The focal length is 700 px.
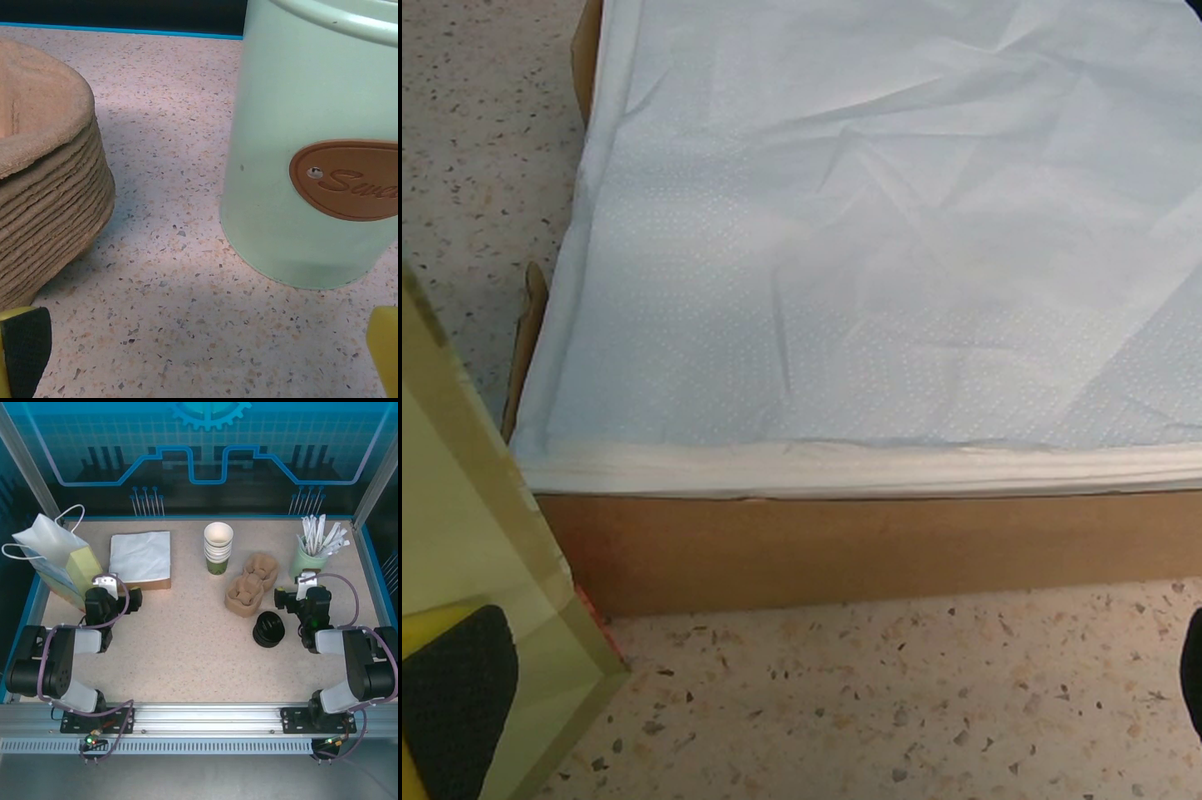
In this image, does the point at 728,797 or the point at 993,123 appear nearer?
the point at 728,797

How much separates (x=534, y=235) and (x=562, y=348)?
123mm

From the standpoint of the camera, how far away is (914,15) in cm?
23.1

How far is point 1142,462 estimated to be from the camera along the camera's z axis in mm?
130

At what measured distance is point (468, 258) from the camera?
0.23m

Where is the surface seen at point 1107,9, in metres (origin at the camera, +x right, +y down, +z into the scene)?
(0.111, -0.142, 0.243)

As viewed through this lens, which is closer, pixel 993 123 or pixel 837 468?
pixel 837 468

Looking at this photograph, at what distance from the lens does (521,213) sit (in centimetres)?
24.9

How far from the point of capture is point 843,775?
0.482 ft

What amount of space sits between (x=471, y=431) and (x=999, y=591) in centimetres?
13.5

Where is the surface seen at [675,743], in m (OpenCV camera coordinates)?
(-0.027, 0.073, 0.149)

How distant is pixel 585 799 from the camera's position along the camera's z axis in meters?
0.14

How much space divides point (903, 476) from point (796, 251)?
60mm

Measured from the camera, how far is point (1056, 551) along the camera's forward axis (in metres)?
0.15

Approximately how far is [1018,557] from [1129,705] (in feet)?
0.15

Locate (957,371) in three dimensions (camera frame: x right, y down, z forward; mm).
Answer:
(32, -6, 139)

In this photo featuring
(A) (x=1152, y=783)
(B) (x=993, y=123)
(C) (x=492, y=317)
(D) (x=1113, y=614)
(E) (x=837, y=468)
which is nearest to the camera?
(E) (x=837, y=468)

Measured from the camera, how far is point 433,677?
8.0cm

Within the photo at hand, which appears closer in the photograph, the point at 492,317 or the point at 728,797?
the point at 728,797

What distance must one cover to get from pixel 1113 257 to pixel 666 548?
12.2cm

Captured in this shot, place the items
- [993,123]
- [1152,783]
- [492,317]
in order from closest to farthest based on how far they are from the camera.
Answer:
[1152,783] < [993,123] < [492,317]

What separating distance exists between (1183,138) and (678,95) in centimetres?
14.6

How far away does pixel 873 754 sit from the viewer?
0.15 metres
